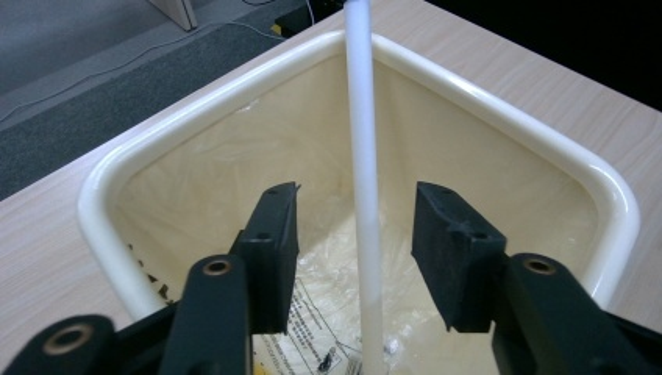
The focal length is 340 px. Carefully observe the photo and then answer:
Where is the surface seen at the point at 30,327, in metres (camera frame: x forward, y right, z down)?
(0.234, -0.208, 0.098)

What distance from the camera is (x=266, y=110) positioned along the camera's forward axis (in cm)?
16.8

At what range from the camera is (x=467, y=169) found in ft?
0.587

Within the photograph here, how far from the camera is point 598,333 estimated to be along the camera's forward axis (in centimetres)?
5.1

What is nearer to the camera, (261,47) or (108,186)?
(108,186)

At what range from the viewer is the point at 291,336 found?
0.748ft

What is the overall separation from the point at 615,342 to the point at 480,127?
12.3cm

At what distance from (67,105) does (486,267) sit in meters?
1.577

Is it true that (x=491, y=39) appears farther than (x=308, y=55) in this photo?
Yes

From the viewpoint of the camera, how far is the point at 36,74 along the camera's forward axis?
4.403 feet

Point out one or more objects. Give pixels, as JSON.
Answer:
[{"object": "white stick", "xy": [361, 157]}]

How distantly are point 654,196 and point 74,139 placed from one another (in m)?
1.460

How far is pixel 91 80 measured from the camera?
1.324m

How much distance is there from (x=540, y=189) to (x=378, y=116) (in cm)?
9.5

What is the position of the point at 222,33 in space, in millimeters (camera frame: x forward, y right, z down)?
(1493, -474, -681)

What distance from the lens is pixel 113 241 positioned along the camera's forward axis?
4.17 inches

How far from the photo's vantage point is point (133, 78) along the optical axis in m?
1.328

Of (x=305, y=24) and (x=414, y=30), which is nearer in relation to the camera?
(x=414, y=30)
